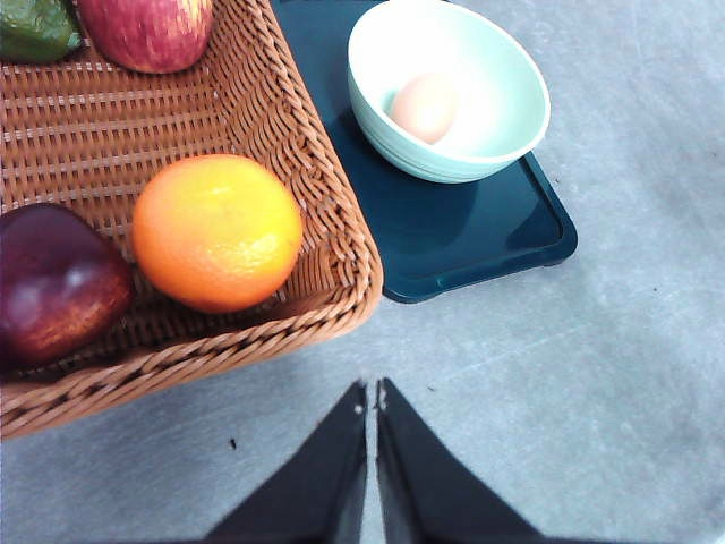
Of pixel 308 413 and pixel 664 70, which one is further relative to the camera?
pixel 664 70

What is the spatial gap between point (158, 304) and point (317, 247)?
85 mm

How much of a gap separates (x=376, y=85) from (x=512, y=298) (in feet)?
0.580

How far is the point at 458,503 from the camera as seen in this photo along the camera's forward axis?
0.076 metres

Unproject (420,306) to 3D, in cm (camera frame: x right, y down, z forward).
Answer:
(2.7, 2.2, 31.9)

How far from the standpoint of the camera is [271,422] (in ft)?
0.858

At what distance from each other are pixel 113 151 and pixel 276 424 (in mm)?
178

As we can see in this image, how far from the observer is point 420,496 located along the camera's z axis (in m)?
0.077

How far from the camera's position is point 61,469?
22.6cm

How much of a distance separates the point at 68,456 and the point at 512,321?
0.253 metres

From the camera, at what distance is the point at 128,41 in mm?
278

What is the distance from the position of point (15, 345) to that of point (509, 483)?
24.4cm

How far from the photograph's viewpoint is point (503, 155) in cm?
31.2

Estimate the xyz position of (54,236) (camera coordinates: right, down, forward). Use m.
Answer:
(-0.125, -0.013, 0.200)

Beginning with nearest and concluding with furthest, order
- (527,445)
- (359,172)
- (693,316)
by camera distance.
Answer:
1. (527,445)
2. (359,172)
3. (693,316)

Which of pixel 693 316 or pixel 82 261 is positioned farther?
pixel 693 316

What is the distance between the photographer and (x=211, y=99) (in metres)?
0.325

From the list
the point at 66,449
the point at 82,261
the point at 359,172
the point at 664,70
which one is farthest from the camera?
the point at 664,70

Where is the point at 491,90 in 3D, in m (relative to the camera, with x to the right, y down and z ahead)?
(0.084, -0.134, 0.383)

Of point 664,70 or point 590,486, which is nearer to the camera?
point 590,486

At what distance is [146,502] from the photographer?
23.1cm

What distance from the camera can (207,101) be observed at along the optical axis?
323 millimetres

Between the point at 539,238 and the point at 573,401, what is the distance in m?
0.116
